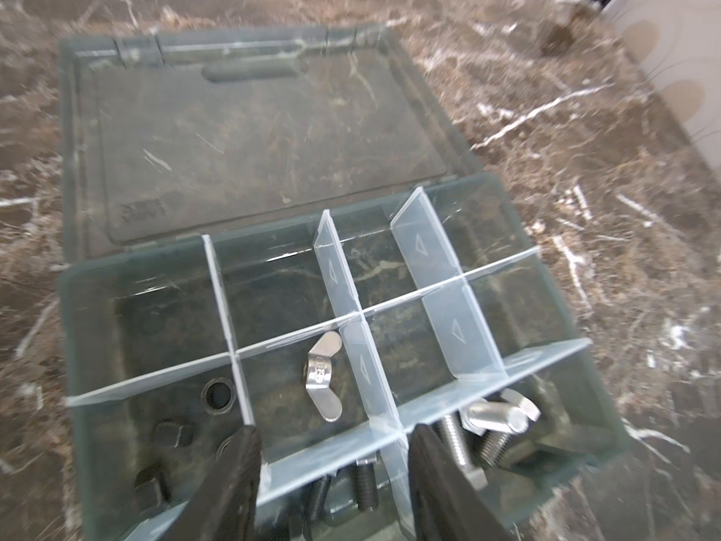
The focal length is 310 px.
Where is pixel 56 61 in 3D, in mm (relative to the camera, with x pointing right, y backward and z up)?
(-250, -229, 160)

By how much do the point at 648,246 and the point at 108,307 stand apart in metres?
0.495

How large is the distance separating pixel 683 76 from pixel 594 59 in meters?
0.158

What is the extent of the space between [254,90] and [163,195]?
12.5 centimetres

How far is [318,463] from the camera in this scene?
0.157 m

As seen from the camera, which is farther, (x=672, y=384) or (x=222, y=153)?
(x=672, y=384)

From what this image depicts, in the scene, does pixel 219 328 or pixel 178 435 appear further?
pixel 219 328

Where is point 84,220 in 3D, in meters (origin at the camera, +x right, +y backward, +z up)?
(-0.196, -0.200, 0.033)

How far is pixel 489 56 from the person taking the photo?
38.5 cm

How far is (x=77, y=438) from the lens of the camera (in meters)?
0.129

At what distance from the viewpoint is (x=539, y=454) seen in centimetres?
22.3

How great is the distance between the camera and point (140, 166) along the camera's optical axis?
22.3cm

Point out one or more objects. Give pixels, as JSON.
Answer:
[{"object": "containers", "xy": [70, 337]}, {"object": "clear lid", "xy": [253, 137]}]

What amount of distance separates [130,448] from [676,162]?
0.617 meters

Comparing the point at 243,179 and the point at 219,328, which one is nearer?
the point at 219,328

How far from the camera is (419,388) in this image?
231 millimetres

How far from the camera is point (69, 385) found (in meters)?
0.133

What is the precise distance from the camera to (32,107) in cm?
21.3
